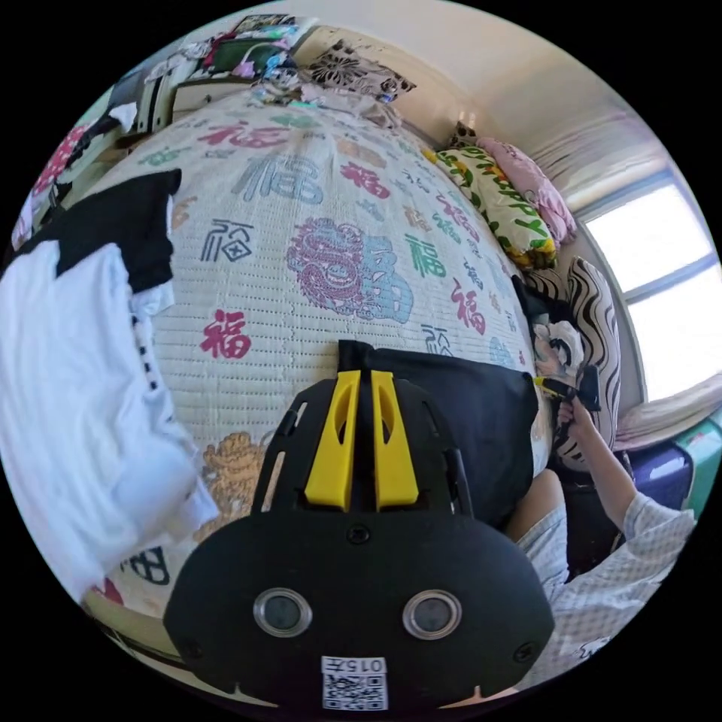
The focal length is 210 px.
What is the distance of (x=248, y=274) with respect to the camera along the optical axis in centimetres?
17.9

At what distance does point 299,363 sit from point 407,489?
15.7 centimetres

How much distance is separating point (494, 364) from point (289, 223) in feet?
1.379

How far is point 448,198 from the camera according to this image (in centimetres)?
54.9

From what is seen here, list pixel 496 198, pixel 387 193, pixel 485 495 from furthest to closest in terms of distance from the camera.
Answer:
pixel 496 198 → pixel 387 193 → pixel 485 495

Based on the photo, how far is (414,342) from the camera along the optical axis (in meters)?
0.269

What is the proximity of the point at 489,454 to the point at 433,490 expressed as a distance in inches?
12.54

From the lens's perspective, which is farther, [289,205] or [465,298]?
[465,298]

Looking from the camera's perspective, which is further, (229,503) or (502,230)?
(502,230)

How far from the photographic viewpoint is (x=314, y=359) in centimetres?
20.1

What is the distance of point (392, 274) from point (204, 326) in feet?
0.794

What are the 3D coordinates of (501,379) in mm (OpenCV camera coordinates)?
(255, 21, 346)

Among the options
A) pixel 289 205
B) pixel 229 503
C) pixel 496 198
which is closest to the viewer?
pixel 229 503

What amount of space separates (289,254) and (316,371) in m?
0.135

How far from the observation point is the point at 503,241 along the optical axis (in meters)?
0.733

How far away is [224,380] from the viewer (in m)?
0.155

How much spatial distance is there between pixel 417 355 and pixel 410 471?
205mm

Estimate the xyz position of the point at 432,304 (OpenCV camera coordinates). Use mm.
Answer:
(107, -99, 310)

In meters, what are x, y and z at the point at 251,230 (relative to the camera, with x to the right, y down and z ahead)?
(-0.126, -0.154, 0.187)

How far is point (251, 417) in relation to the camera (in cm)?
16.2

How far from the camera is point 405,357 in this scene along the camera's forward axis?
0.823 ft

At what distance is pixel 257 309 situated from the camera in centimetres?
17.9
